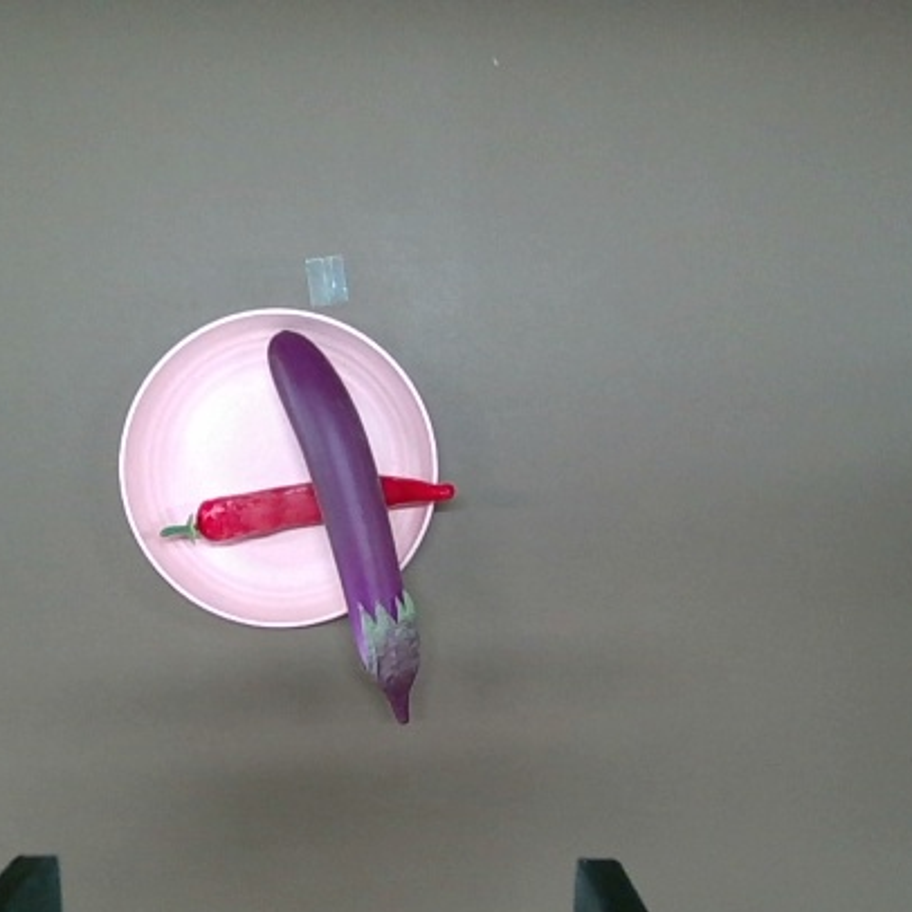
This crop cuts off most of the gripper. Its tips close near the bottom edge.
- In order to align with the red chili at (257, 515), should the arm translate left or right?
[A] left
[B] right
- A
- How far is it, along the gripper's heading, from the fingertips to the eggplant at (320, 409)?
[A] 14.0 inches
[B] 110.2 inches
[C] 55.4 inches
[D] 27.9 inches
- A
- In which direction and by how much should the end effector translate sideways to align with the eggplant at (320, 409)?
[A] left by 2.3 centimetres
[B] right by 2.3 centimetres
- A
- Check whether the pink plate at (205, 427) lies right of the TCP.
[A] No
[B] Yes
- A
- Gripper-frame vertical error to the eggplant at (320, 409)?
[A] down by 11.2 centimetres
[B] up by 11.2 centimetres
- B
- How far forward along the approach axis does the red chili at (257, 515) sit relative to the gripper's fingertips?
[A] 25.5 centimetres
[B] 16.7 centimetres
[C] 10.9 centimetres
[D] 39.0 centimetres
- D
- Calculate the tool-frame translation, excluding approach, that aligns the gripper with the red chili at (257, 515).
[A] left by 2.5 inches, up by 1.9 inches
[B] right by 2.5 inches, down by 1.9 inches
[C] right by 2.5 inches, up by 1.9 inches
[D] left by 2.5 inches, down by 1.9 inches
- A
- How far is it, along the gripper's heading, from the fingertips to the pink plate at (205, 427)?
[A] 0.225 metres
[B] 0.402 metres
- B
